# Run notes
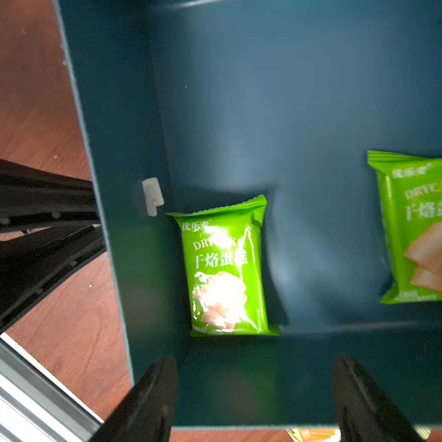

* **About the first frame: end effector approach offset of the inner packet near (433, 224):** 3.4 inches
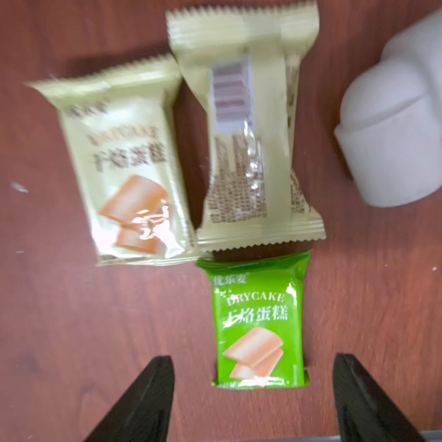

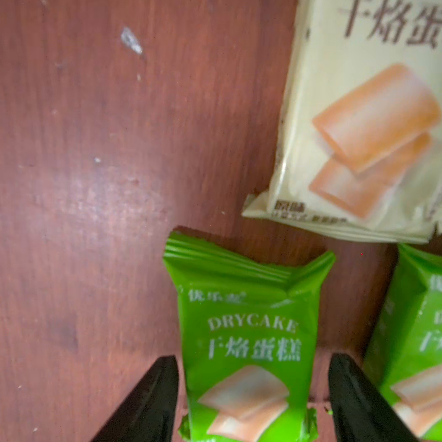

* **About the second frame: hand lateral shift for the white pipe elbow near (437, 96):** 2.2 inches to the right
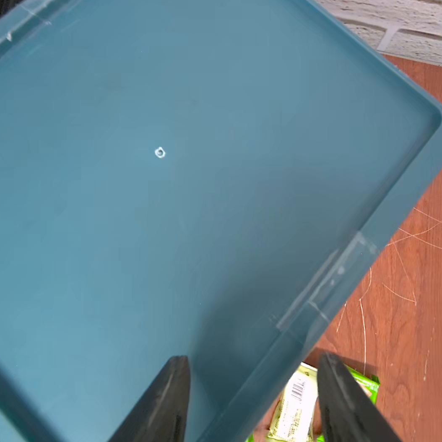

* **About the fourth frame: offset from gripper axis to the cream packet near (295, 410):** 1.4 inches to the right / 7.9 inches down
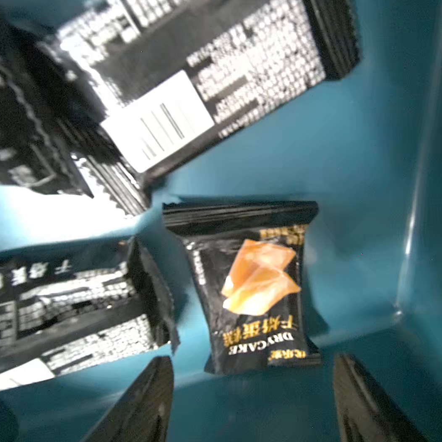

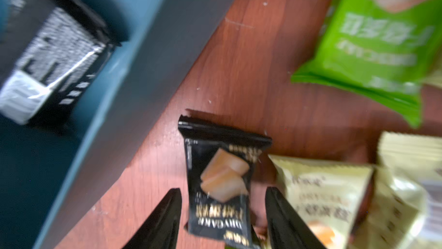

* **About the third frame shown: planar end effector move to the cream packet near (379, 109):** 1.0 inches to the right / 3.1 inches up
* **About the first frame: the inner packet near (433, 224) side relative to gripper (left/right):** Right
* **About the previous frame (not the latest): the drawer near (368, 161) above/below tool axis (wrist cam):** 2.2 inches up
